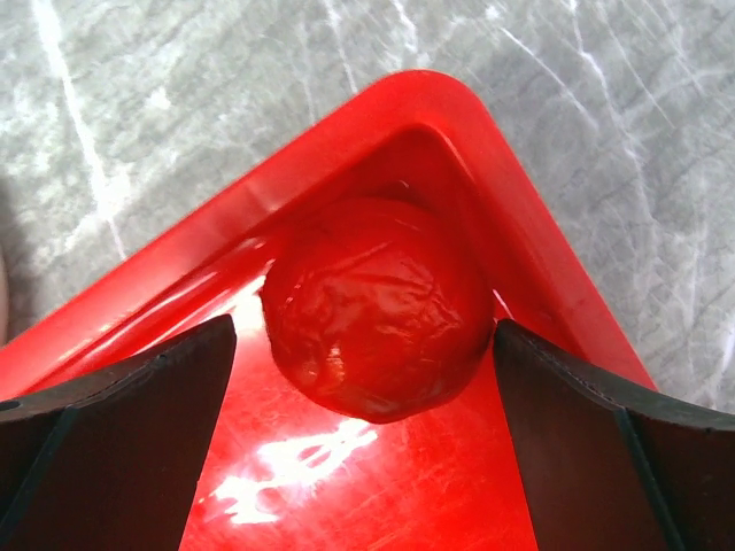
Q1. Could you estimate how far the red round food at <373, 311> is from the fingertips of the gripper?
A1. The distance from the fingertips to the red round food at <373, 311> is 1.2 in.

